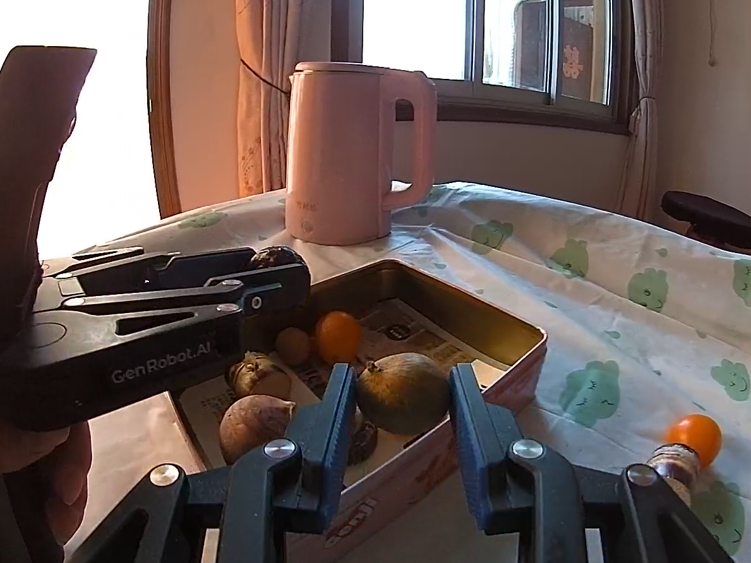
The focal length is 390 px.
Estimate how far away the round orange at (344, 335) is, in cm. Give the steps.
Real size ≈ 3.0 cm
Edges: (316, 339), (361, 334)
Apparent size = √((361 - 316)² + (339 - 334)²) = 45 px
Distance from the camera = focal length · real size / apparent size = 390 · 3.0 / 45 = 26.0 cm
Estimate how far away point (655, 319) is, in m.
0.307
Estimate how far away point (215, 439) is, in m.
0.190
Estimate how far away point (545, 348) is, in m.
0.216
